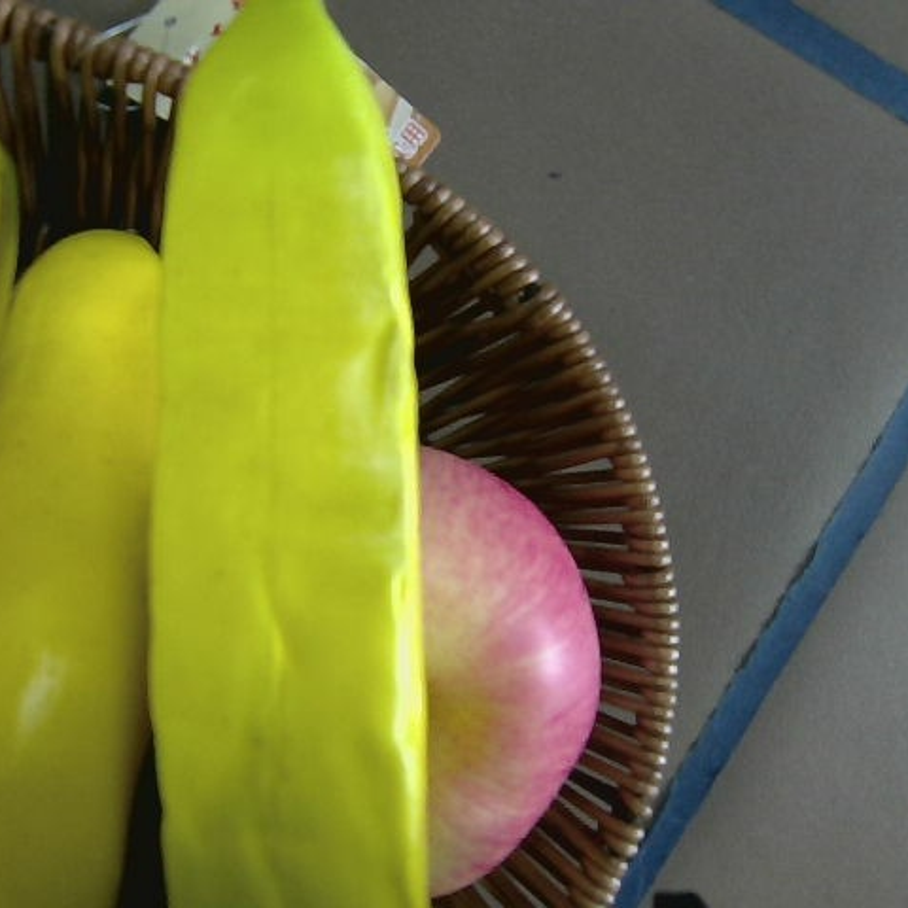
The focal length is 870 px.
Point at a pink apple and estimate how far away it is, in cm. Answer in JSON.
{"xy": [511, 663], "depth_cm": 13.5}
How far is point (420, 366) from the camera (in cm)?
19.7
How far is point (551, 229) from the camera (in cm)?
21.4
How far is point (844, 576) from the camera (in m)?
0.222
